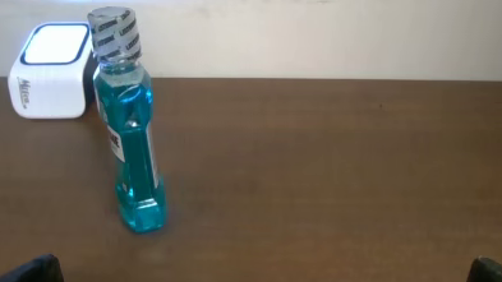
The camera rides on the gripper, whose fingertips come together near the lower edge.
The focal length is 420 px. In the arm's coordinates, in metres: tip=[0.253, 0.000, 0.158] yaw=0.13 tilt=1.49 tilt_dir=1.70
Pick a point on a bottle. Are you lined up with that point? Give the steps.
Bottle: at (121, 82)
Spot straight below the gripper: below the image
Gap right in the image ≈ -0.096 m
Gap up in the image ≈ 0.191 m
Image right, in the arm's axes = (cos(yaw), sin(yaw)) = (cos(0.13), sin(0.13)) = (0.992, 0.130)
Image up, in the arm's axes = (-sin(yaw), cos(yaw)) = (-0.130, 0.992)
Move = gap right · image right + gap up · image up = -0.096 · (0.992, 0.130) + 0.191 · (-0.130, 0.992) = (-0.120, 0.177) m
New position = tip + move = (0.253, 0.000) + (-0.120, 0.177) = (0.133, 0.177) m
Distance to move = √((-0.120)² + 0.177²) = 0.214 m
Lined up (within 0.02 m)? 0.214 ≥ 0.02, so no
